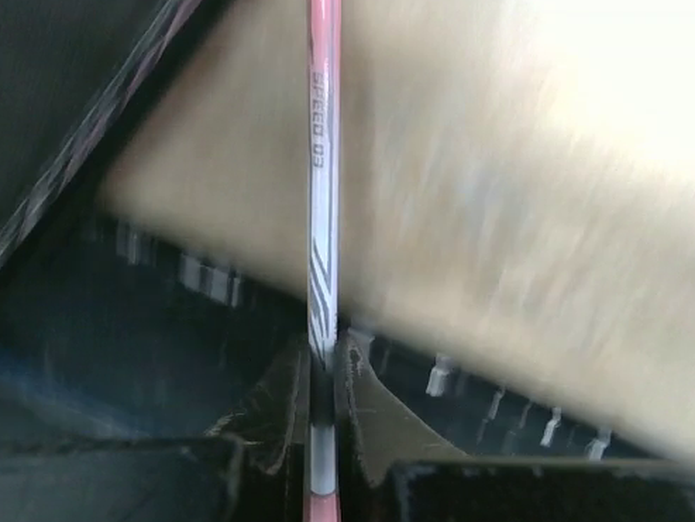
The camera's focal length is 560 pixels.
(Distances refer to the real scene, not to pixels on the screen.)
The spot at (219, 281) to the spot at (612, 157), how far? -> 10.3 cm
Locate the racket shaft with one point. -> (322, 146)
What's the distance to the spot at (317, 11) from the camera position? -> 12.0 cm
